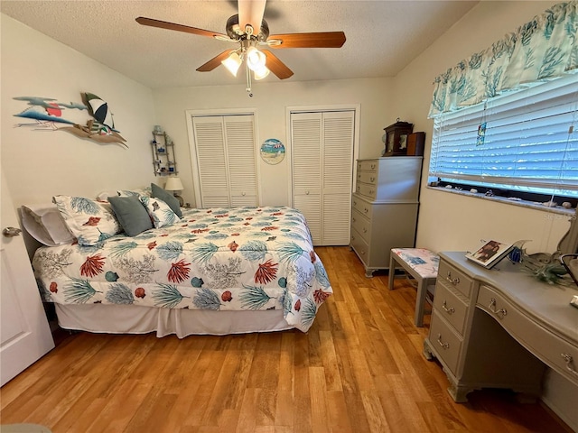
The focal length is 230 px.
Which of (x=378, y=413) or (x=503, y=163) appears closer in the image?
(x=378, y=413)

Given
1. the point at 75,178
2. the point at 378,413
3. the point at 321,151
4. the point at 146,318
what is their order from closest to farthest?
the point at 378,413
the point at 146,318
the point at 75,178
the point at 321,151

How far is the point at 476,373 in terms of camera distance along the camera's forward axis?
1.26 meters

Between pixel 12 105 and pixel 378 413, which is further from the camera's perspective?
pixel 12 105

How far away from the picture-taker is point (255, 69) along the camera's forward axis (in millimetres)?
1765

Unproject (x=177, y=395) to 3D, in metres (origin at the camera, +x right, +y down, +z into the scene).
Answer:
(-0.65, 1.05, 1.38)

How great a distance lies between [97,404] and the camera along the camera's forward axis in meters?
1.33

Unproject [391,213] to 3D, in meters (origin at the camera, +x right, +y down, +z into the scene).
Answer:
(1.14, -0.04, 2.62)

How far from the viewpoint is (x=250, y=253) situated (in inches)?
66.5

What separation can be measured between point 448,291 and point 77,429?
213 centimetres

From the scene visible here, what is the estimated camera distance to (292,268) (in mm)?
1654

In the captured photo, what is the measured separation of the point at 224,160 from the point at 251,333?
2.53m

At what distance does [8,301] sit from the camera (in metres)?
1.49

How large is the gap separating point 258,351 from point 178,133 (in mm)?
3169

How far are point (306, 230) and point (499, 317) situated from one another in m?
1.65

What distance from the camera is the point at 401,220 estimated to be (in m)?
2.63

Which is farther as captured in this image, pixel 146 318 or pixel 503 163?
pixel 146 318

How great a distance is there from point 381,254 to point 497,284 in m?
1.69

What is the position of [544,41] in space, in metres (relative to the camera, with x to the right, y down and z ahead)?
(1.31, -0.90, 1.20)

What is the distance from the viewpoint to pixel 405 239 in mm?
2682

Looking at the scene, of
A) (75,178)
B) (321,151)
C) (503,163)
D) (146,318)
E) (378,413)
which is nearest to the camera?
(378,413)

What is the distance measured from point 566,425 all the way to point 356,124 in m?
3.22

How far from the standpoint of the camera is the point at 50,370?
1558mm
